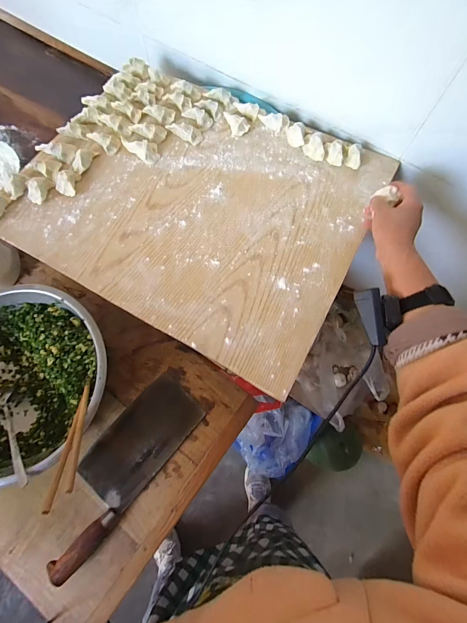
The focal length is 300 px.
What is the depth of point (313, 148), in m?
0.51
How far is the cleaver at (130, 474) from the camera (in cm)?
45.3
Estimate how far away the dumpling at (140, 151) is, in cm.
52.5
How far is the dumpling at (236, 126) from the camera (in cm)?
54.8
